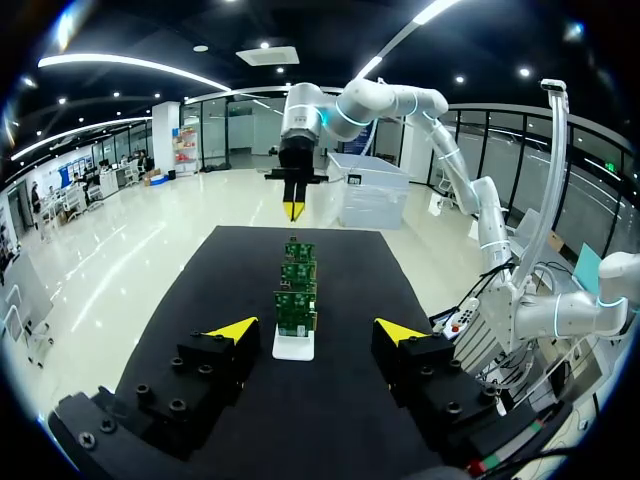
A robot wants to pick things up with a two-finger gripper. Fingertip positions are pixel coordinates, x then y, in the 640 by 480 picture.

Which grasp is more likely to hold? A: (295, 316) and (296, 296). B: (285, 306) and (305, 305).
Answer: A

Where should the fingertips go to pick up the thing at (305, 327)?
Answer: [[270, 307], [319, 304]]

